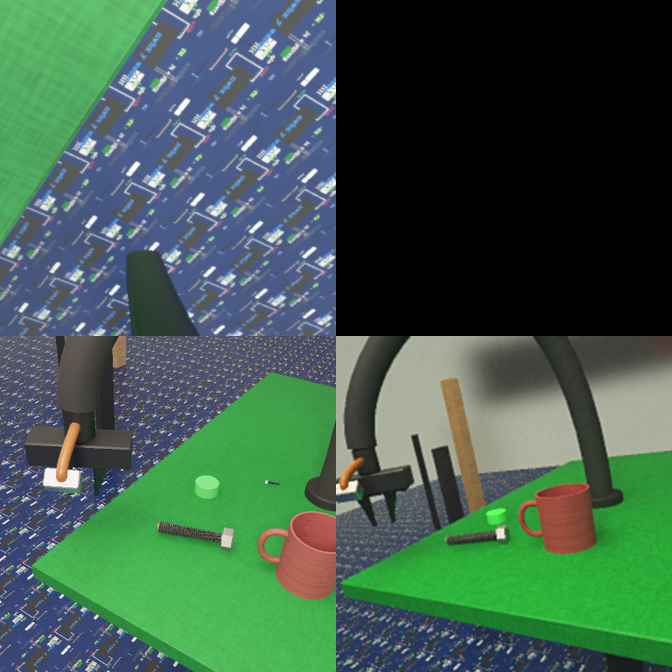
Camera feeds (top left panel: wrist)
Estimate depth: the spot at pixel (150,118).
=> 94.9 centimetres
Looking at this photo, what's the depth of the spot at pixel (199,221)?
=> 111.2 centimetres
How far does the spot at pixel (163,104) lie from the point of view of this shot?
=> 93.7 centimetres
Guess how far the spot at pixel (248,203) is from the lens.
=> 110.2 centimetres
